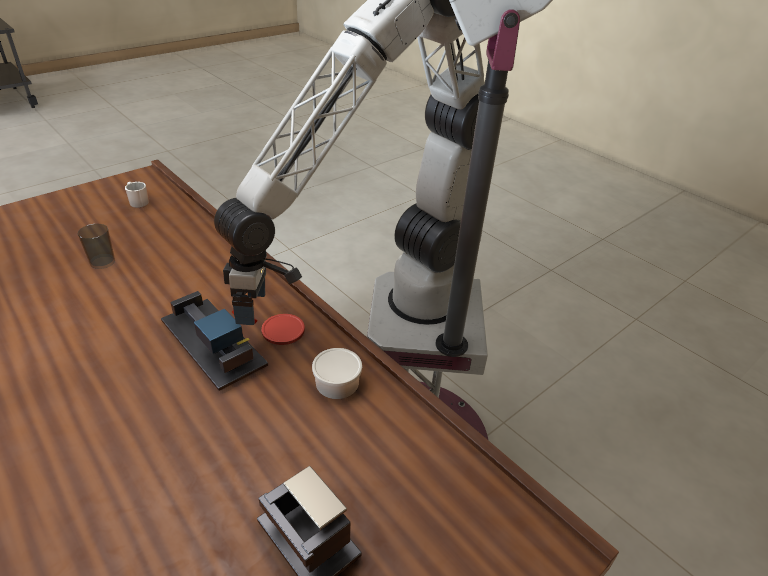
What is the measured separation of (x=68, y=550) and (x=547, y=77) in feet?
14.208

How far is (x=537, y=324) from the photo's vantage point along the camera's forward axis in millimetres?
2719

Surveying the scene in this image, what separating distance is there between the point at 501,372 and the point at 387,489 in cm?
150.4

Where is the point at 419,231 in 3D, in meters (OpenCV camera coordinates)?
(0.094, -0.149, 1.512)

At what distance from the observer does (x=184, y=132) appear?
422.5 centimetres

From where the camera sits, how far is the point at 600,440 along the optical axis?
2.203 m

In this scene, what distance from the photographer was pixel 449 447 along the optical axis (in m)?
1.120

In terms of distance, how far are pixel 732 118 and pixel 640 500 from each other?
8.580 ft

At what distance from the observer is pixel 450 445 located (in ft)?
3.688

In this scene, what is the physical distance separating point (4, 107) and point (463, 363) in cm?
454.0

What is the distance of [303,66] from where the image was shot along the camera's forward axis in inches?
218.21

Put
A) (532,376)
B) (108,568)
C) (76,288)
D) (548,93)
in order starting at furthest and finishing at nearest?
(548,93) → (532,376) → (76,288) → (108,568)

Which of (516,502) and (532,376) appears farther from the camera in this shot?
(532,376)

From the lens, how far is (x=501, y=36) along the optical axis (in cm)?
103.2

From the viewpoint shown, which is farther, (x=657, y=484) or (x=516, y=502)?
(x=657, y=484)

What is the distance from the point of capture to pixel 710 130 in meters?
3.610

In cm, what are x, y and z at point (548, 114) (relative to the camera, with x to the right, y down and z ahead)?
(127.7, -134.6, 445.4)

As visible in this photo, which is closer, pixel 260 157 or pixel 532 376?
pixel 260 157

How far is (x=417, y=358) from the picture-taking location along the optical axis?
5.153 ft

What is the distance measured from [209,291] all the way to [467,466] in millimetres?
781

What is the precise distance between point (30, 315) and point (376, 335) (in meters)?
0.850

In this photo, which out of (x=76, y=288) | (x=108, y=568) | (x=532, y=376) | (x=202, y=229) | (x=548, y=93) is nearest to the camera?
(x=108, y=568)

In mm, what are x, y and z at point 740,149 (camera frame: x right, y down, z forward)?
(2187, -850, 3521)
